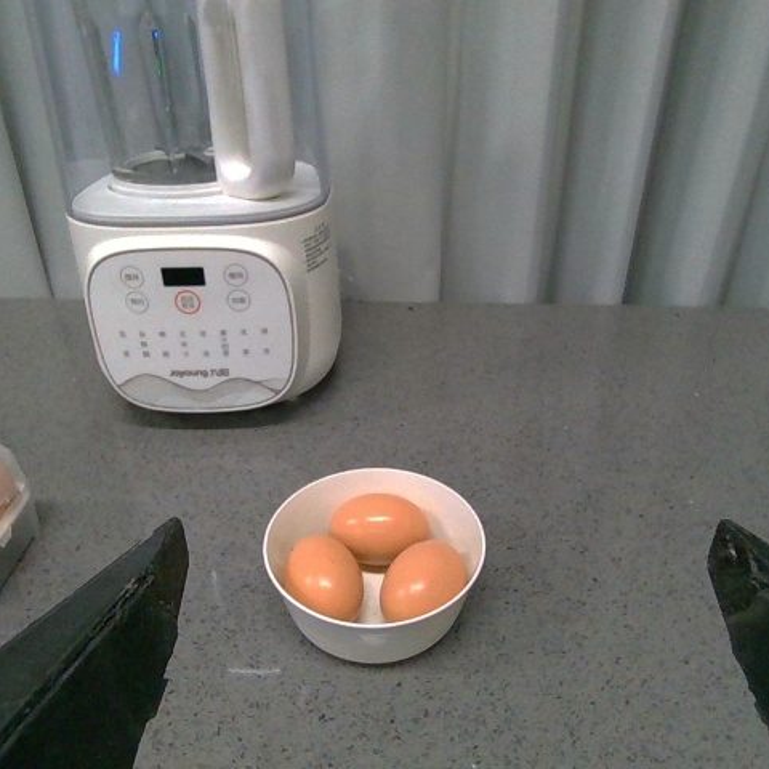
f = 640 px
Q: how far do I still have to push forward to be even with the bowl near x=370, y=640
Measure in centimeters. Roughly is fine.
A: about 13 cm
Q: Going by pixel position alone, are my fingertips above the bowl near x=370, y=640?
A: yes
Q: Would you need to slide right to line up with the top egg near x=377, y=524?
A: no
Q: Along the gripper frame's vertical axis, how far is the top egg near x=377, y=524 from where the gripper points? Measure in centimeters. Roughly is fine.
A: 18 cm down
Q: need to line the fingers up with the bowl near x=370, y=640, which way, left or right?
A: left
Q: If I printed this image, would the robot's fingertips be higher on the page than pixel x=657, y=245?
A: no
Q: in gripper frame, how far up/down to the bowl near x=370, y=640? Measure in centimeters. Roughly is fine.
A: 19 cm down
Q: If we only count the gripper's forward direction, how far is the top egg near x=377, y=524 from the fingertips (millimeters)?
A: about 202 mm
